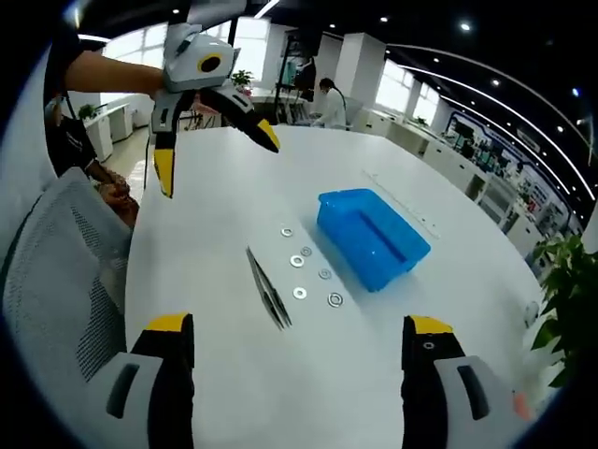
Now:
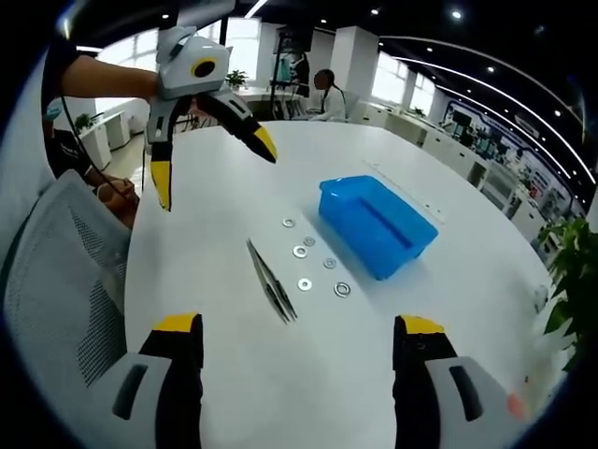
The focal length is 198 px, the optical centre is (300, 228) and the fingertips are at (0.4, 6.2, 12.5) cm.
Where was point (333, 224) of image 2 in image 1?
[330, 236]
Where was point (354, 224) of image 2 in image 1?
[351, 236]
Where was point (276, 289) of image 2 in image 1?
[273, 297]
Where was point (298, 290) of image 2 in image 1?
[293, 298]
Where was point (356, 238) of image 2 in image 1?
[351, 250]
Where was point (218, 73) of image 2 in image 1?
[223, 69]
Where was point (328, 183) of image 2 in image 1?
[327, 195]
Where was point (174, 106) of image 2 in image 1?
[179, 99]
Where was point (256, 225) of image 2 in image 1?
[255, 233]
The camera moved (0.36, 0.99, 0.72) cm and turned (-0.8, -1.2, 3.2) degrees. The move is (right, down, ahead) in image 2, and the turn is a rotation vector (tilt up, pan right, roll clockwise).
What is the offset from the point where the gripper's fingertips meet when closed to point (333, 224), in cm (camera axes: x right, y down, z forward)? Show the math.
Same point in image 1: (330, 236)
Lens distortion: small
Corrected for the turn = (330, 236) rotated by (0.8, 1.2, -3.2) degrees = (335, 231)
Parallax in y = 231 - 224 = 7 px, too small to triangulate
Depth by eye ≈ 29.5 cm
Right of the camera = (x - centre x) * depth / focal length = (333 - 300) * 29.5 / 198 = 4.9 cm
Down from the camera = (y - centre y) * depth / focal length = (224 - 228) * 29.5 / 198 = -0.6 cm
From the fingertips = (right, down, depth) - fingertips = (4.9, -0.6, 29.5) - (0.4, 6.2, 12.5) = (4.5, -6.8, 17.0) cm
Between the fingers? no
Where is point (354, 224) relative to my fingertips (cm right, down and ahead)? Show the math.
Same point in image 1: (351, 236)
Lens distortion: small
Corrected for the turn = (351, 236) rotated by (0.8, 1.2, -3.2) degrees = (356, 230)
Parallax in y = 230 - 224 = 6 px, too small to triangulate
Depth by eye ≈ 25.2 cm
Right of the camera ≈ 7.1 cm
Down from the camera ≈ -0.6 cm
From the fingertips = (right, down, depth) - fingertips = (7.1, -0.6, 25.2) - (0.4, 6.2, 12.5) = (6.7, -6.8, 12.7) cm
Between the fingers? no
